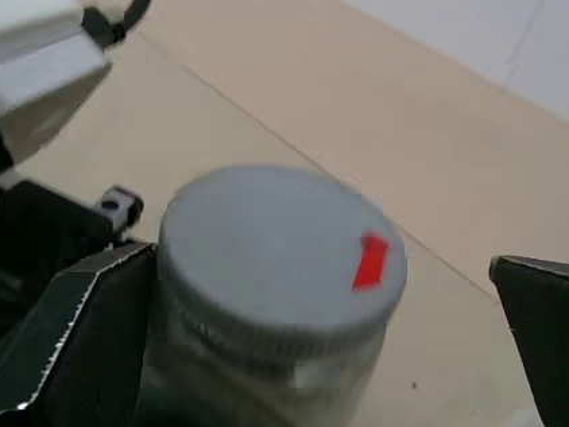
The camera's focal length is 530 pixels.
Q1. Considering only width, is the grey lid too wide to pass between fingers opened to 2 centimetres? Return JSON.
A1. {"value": true}

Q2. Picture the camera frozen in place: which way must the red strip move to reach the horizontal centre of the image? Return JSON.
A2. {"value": "left"}

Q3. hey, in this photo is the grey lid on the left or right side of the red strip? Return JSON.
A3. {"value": "left"}

